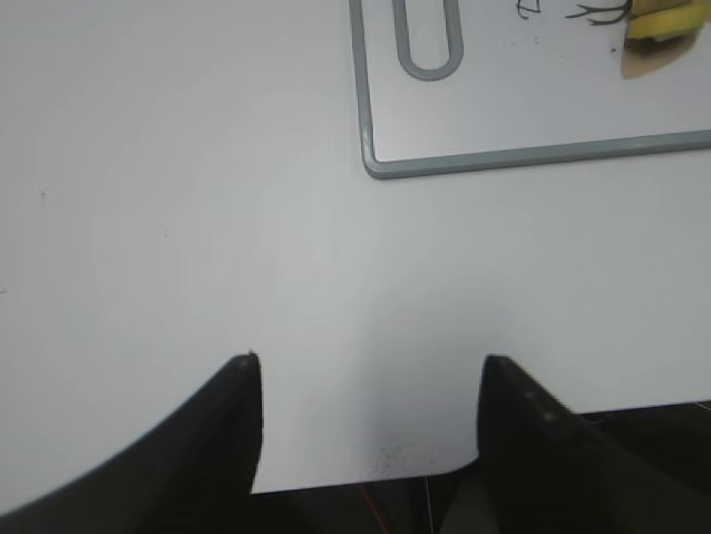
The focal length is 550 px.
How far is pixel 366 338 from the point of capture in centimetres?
32.3

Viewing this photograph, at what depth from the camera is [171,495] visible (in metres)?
0.071

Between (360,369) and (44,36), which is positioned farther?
(44,36)

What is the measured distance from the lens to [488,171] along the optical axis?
331 millimetres

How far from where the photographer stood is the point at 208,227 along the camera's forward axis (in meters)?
0.339

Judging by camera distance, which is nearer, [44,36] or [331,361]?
[331,361]

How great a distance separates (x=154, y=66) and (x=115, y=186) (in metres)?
0.083

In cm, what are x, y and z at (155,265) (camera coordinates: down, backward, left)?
(-0.1, -33.9, 12.3)

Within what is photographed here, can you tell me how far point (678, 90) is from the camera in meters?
0.323

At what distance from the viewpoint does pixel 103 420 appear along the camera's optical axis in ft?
1.082

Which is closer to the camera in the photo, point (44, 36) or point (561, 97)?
point (561, 97)

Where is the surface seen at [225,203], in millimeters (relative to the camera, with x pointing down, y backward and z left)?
(-40, -340, 81)

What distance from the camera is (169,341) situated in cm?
33.3

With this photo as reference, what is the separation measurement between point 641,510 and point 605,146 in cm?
29.6

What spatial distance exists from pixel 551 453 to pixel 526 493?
0.045ft

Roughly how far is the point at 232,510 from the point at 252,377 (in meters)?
0.023

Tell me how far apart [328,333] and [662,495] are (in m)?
0.261

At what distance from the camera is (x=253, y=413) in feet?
0.366

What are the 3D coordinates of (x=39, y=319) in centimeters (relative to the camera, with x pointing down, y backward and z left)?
(3.2, -34.0, 19.3)

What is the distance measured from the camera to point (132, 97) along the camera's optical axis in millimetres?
353

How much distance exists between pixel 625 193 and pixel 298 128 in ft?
0.660
